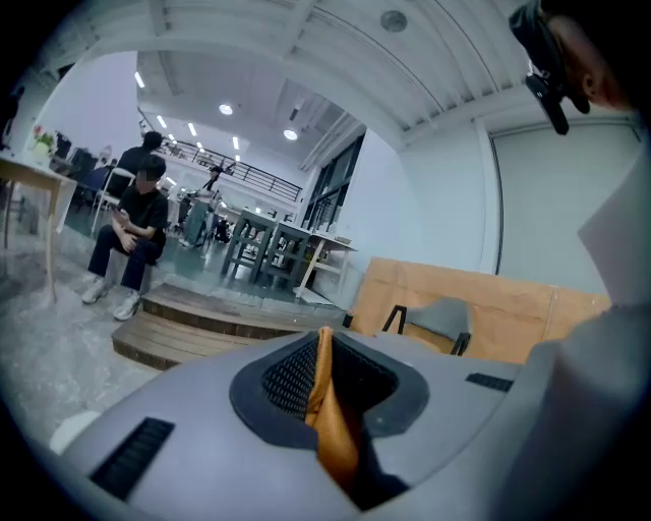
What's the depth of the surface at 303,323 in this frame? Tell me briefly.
Estimated at 124 centimetres.
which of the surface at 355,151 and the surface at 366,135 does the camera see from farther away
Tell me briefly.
The farther one is the surface at 355,151.
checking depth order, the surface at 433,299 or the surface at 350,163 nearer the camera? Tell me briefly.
The surface at 433,299, I think.
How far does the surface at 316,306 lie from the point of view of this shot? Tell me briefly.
Its depth is about 153 centimetres.
